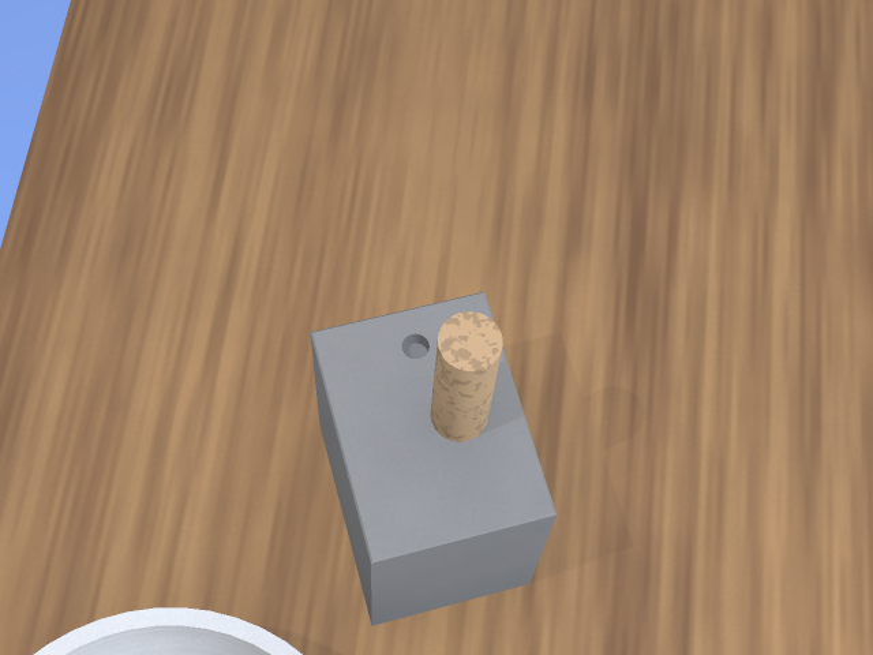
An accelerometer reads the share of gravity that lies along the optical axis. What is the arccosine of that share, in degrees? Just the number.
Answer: 25
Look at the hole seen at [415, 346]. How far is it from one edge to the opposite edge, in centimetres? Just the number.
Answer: 0.7
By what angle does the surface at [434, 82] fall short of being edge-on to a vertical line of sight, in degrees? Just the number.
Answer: 90
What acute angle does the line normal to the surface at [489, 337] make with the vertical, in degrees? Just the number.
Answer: 0
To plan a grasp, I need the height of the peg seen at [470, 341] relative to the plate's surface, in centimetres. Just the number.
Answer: 4.5
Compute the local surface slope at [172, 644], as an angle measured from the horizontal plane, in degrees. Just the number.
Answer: 75
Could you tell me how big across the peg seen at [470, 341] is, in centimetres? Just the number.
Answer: 1.4
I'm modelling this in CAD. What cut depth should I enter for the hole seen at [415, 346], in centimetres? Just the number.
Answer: 0.6
